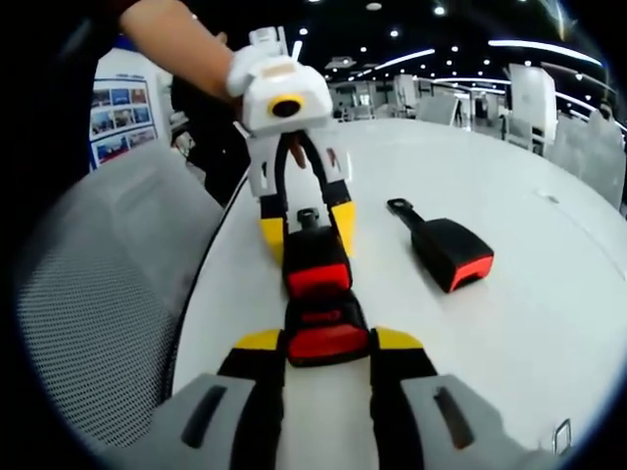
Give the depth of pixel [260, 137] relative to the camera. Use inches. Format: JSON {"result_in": 6.7}
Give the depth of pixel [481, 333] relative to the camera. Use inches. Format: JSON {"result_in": 3.9}
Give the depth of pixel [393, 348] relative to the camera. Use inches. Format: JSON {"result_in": 3.2}
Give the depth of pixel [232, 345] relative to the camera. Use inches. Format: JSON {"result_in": 5.2}
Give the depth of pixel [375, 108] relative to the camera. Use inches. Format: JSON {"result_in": 194.1}
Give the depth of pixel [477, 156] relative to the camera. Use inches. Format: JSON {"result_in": 16.5}
